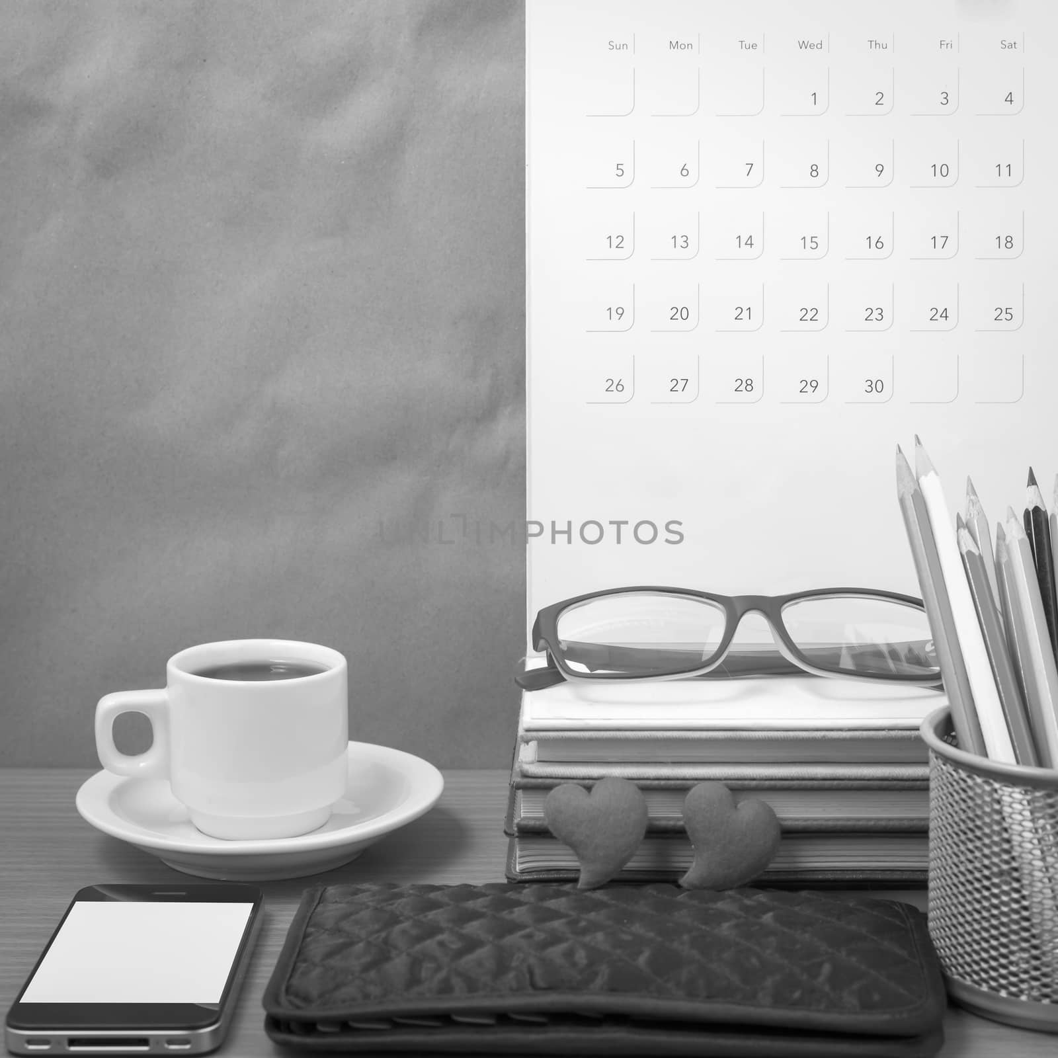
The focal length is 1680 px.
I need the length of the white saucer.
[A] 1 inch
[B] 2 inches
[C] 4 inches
C
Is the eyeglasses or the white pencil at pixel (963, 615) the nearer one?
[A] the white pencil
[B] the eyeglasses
A
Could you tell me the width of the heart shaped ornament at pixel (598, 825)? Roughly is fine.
1 inch
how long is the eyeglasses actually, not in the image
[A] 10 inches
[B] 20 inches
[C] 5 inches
C
